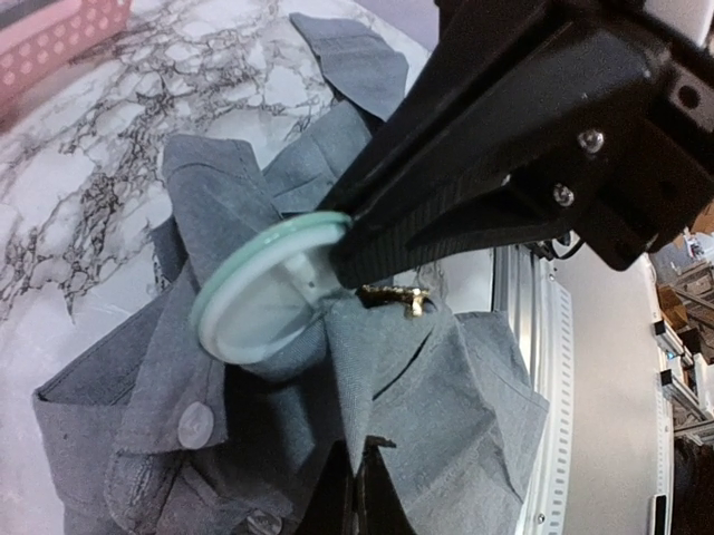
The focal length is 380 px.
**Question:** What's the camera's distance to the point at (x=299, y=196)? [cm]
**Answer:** 23.4 centimetres

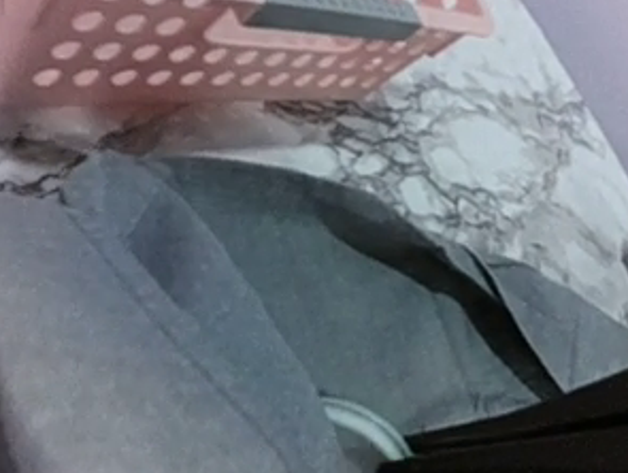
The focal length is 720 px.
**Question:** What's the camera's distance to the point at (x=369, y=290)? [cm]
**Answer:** 29.7 centimetres

